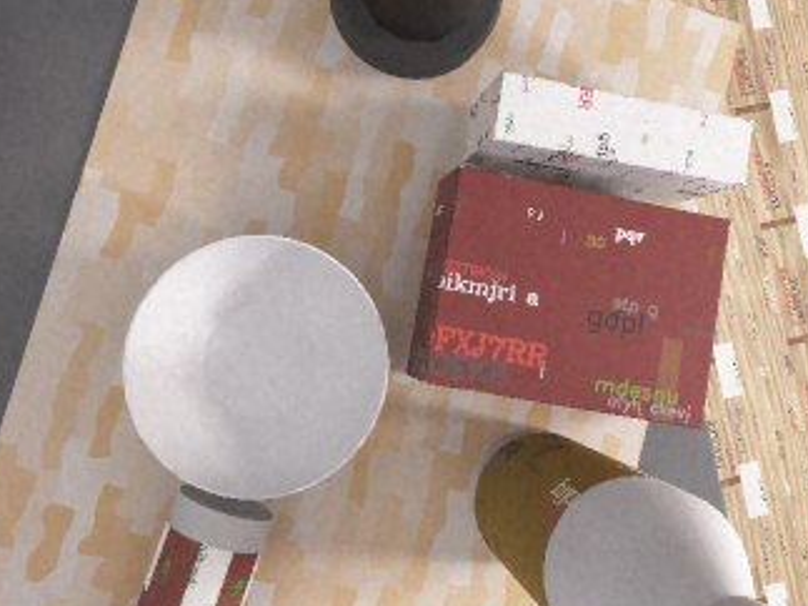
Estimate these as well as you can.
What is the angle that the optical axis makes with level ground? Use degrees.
82°.
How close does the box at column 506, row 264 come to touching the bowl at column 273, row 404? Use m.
0.014m.
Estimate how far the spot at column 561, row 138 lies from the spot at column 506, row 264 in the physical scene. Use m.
0.063m.
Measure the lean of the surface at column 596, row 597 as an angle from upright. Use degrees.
27°.
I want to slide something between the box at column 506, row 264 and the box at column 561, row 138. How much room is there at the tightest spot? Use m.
0.013m.
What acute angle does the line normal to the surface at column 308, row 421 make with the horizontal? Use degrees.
53°.
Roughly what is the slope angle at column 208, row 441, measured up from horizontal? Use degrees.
43°.
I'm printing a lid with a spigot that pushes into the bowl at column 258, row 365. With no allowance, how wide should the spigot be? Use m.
0.118m.
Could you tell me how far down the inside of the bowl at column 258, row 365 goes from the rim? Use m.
0.038m.
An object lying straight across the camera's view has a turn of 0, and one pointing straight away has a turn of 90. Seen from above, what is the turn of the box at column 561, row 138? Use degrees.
9°.
